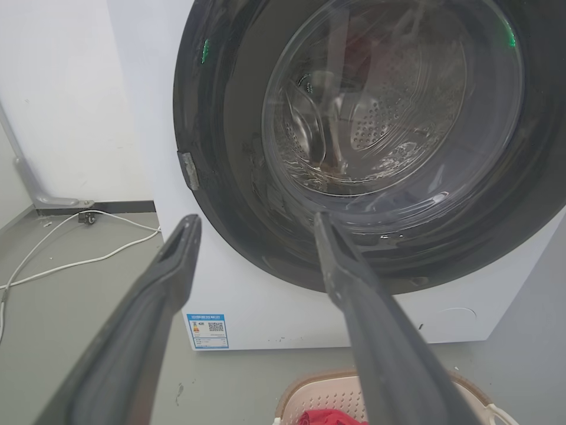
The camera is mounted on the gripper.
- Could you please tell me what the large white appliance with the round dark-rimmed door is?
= A washing machine
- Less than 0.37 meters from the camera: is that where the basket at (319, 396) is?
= No
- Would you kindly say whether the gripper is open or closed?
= The gripper is open.
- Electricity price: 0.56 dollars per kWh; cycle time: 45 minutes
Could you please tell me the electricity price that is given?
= The electricity price is 0.56 dollars per kWh.
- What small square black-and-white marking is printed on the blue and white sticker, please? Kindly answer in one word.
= Barcode
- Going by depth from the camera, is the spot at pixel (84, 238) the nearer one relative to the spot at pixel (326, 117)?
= No
